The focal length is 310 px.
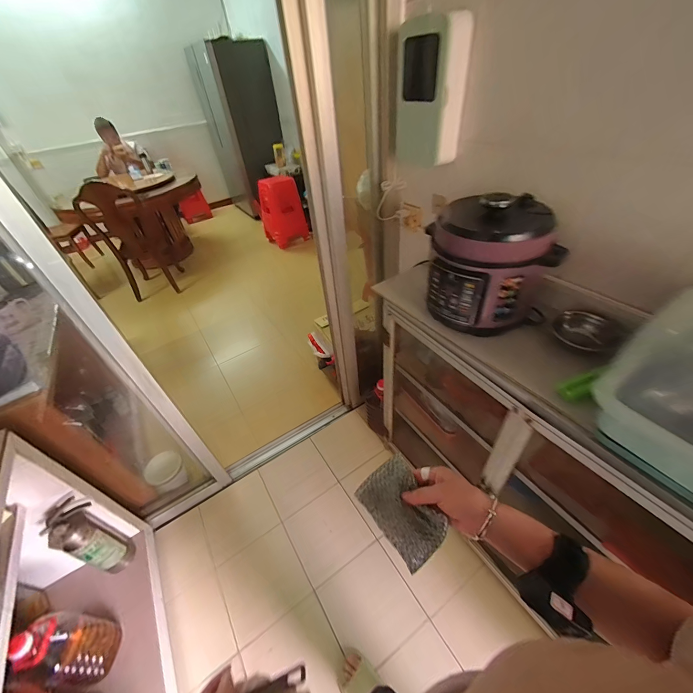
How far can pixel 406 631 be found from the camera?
1045mm

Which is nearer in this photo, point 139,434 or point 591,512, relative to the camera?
point 591,512

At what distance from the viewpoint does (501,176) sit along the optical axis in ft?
3.049

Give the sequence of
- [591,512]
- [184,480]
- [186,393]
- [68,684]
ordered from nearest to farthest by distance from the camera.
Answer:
1. [591,512]
2. [68,684]
3. [184,480]
4. [186,393]

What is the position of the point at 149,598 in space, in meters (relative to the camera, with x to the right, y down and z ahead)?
(-0.649, 0.832, 1.025)

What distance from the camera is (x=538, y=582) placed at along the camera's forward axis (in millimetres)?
345

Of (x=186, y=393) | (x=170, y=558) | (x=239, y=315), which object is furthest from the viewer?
(x=239, y=315)

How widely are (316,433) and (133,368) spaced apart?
0.905 metres

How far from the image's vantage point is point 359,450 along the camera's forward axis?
155.4cm

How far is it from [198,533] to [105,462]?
0.463m

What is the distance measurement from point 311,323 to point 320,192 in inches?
46.96

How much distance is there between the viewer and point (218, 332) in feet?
7.269

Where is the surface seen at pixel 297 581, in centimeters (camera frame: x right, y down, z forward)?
(-17.7, 85.0, 112.4)

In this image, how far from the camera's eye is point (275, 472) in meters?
1.478

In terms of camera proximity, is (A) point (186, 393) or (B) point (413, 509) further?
(A) point (186, 393)

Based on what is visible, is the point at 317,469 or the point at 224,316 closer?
the point at 317,469

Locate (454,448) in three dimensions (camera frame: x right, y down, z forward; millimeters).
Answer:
(367, 346, 1056)

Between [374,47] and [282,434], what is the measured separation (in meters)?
1.630

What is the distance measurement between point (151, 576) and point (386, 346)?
114.4cm

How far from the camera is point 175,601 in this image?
3.556 ft

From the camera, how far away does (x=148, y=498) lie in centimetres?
131.8

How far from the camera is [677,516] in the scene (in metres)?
0.507

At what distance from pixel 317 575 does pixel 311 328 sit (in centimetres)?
137.0
